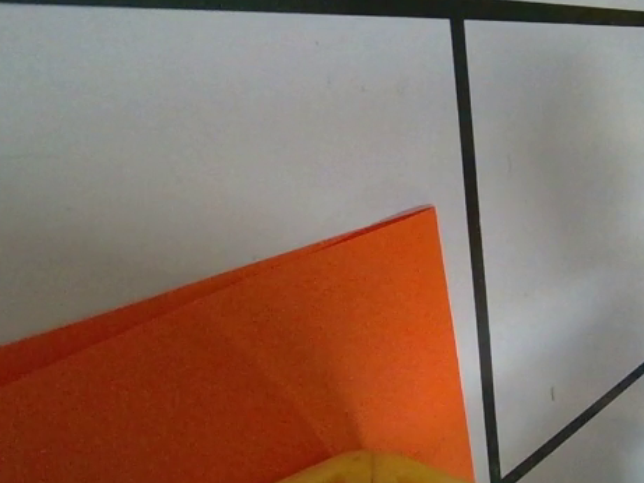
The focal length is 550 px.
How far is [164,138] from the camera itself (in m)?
0.07

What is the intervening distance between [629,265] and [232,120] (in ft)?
0.41

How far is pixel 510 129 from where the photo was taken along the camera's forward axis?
0.368 ft

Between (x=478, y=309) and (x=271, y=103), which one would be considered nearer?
(x=271, y=103)

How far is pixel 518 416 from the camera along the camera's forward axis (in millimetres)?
121

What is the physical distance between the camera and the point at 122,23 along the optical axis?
66 millimetres

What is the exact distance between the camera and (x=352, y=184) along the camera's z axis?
0.09 meters

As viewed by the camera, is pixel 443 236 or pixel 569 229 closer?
pixel 443 236

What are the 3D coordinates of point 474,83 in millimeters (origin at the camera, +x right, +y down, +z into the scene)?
(29, -30, 104)

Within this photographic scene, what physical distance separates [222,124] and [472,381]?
7.1 cm

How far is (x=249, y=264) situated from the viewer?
7.8cm

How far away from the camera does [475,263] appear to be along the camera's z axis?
108 mm

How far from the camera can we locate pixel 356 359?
0.09 m

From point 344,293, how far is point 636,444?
0.432ft

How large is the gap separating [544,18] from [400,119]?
0.05m

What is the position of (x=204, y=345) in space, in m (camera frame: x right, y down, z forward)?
(-0.016, 0.014, 0.074)

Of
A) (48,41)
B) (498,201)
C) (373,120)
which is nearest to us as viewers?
(48,41)

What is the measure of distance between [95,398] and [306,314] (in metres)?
0.03

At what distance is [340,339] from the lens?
0.09m

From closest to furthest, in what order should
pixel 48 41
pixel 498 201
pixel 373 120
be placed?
pixel 48 41, pixel 373 120, pixel 498 201

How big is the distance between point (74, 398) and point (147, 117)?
34 millimetres

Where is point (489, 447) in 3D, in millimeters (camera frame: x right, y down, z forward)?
(36, 45, 115)
